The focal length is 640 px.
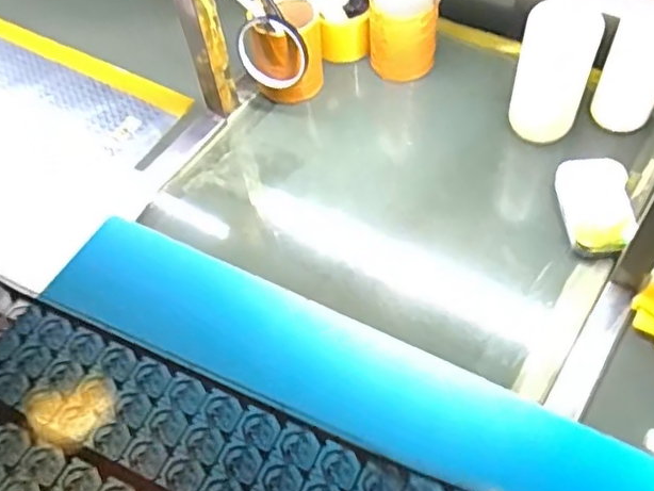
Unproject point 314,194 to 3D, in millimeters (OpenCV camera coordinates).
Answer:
(-14, -58, 731)

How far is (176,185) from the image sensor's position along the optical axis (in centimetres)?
72.2

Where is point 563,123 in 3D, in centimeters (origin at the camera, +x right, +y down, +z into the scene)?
(26.3, -13.6, 71.5)

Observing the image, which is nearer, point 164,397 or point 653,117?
point 164,397

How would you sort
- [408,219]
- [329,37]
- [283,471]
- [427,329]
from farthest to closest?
[329,37] > [408,219] > [427,329] > [283,471]

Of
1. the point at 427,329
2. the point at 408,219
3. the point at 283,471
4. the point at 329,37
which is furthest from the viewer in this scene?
the point at 329,37

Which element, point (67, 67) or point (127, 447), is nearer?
point (127, 447)

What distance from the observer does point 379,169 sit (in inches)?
29.15

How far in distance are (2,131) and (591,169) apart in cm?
69.4

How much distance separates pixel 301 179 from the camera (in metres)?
0.74

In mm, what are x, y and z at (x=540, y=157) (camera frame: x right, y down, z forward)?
(242, -100, 727)

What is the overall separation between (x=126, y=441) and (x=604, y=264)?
1.573ft

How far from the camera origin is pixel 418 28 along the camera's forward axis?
0.75m

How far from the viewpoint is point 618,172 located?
25.44 inches

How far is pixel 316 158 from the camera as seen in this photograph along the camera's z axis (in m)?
0.75

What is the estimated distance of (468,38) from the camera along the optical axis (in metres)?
0.84

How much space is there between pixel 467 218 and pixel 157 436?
1.256ft

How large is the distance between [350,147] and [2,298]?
1.326 feet

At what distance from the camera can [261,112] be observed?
0.78 m

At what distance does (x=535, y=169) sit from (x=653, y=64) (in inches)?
6.15

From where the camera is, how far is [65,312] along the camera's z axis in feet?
2.07

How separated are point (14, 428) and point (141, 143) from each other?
34.7 cm
